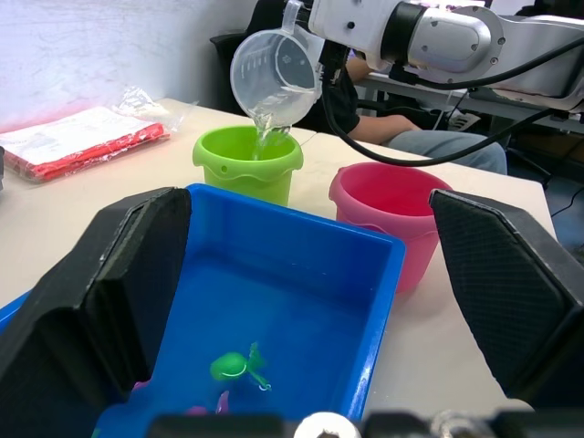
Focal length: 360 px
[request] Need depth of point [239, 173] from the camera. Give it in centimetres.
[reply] Approx. 34 centimetres
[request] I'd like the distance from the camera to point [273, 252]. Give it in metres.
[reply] Approx. 0.31 metres
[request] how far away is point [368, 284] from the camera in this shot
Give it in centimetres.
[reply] Approx. 29 centimetres
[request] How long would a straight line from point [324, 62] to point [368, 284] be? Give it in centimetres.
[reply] Approx. 19 centimetres
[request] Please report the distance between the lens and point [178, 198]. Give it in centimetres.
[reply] Approx. 9 centimetres
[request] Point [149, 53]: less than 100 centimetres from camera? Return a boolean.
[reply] True
